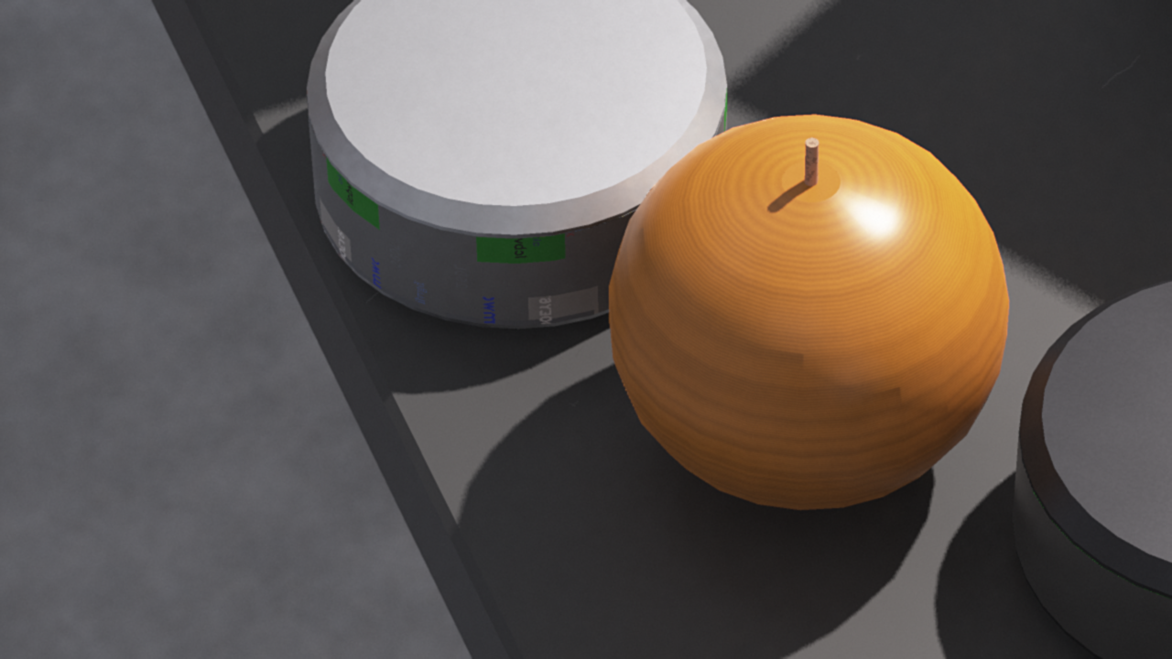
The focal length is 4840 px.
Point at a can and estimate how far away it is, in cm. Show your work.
Location: (503, 145)
Edge pixels: (312, 164), (674, 164)
Apparent size = 674 - 312 = 362 px
Physical size ≈ 7.4 cm
Depth = focal length * physical size / apparent size = 4840 * 7.4 / 362 = 98.9 cm
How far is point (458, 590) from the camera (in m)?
0.947
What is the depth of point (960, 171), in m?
1.004
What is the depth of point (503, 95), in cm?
97.1
